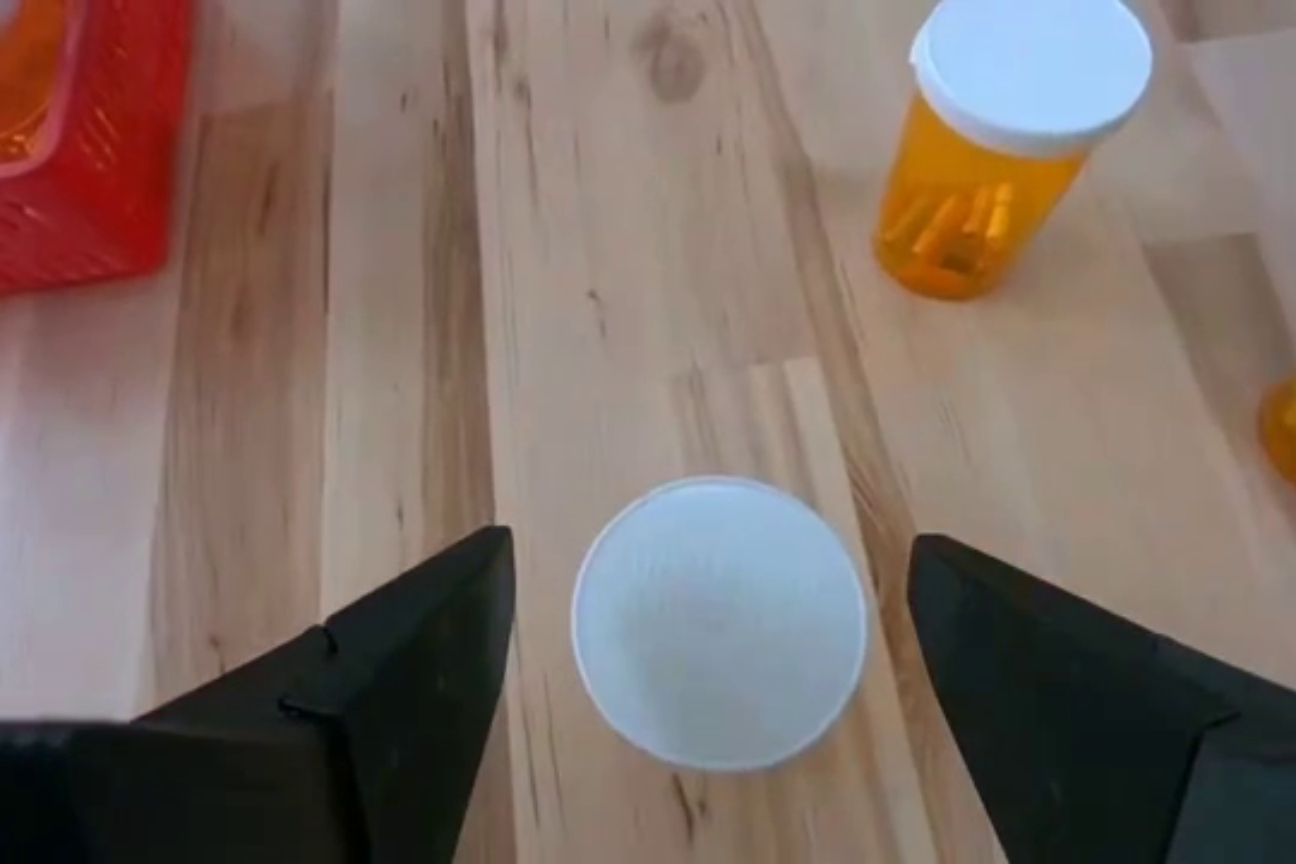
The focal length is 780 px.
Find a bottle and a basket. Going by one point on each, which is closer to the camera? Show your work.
Bottle: at (1028, 68), depth: about 15.3 cm
Basket: at (37, 224), depth: about 19.0 cm
Comparison: 15.3 < 19.0
Closer to the camera: bottle
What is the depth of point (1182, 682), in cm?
6.5
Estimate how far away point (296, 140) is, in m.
0.242
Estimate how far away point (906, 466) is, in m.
0.192
